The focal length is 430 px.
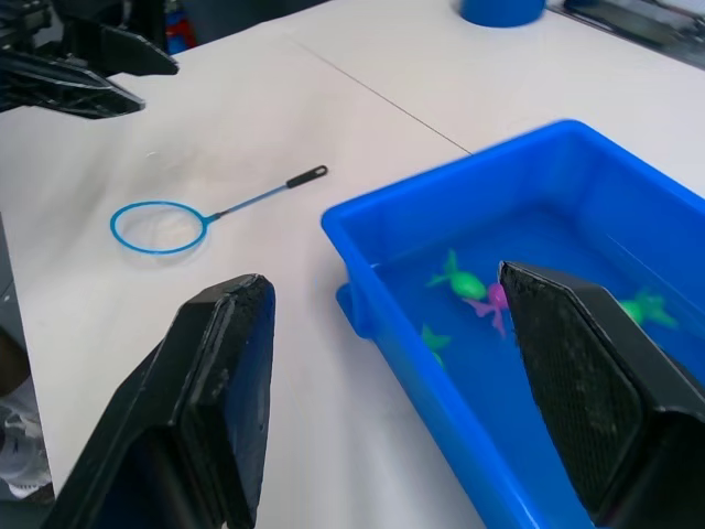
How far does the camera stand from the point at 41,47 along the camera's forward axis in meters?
0.227

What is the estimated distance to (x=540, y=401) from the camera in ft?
0.266

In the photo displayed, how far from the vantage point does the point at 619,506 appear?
6.1cm

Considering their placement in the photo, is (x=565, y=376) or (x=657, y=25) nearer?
(x=565, y=376)

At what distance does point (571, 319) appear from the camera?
0.069 meters

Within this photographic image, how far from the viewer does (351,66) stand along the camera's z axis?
20.90 inches

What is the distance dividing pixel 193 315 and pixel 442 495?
197mm

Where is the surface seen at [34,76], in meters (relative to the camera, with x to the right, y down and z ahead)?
(-0.153, -0.089, 0.206)

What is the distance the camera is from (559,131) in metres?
0.290

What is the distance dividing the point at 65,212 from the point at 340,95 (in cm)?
30.0

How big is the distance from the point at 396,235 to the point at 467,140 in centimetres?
19.0

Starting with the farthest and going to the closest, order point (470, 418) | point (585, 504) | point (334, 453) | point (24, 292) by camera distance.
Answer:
point (24, 292) → point (334, 453) → point (470, 418) → point (585, 504)

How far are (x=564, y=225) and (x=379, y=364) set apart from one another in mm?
179

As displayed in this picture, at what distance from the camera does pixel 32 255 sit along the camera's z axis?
0.351 metres

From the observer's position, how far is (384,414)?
0.248m

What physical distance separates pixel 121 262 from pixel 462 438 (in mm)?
289

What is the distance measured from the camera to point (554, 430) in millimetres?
76

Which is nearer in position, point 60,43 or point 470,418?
point 470,418

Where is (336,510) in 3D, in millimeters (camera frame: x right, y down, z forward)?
(-8, 127, 219)

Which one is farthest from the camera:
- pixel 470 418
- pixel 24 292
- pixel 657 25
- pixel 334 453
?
pixel 657 25

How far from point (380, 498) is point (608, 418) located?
7.47 inches

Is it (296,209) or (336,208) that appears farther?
(296,209)

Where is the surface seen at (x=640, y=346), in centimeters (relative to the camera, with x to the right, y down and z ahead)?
(4.1, 1.2, 6.1)
